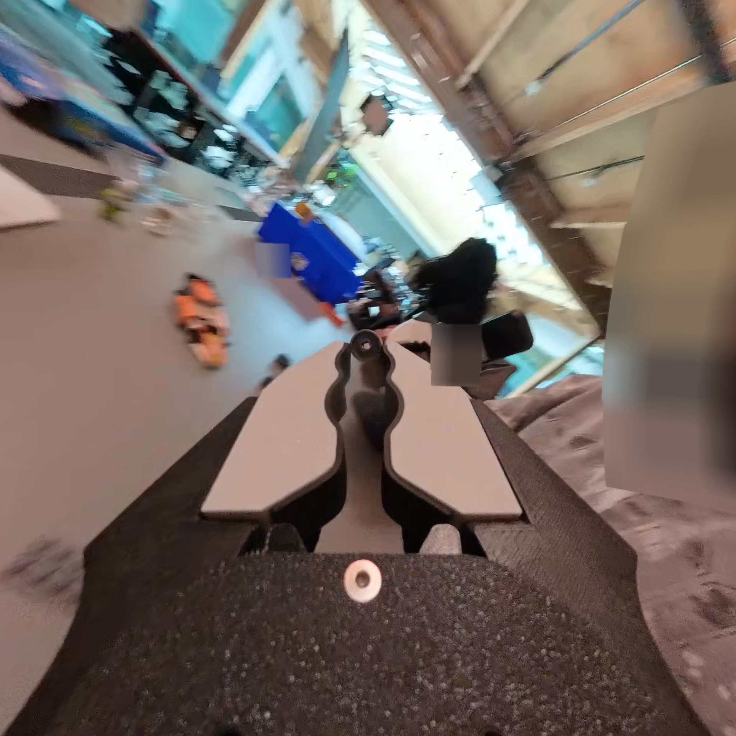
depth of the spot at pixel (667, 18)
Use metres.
2.229 m
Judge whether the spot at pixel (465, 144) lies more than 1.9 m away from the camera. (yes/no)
yes
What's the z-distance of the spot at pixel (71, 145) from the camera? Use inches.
15.6 in
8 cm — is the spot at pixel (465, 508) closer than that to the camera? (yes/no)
yes
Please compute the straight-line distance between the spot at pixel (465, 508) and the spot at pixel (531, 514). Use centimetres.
1.3 cm
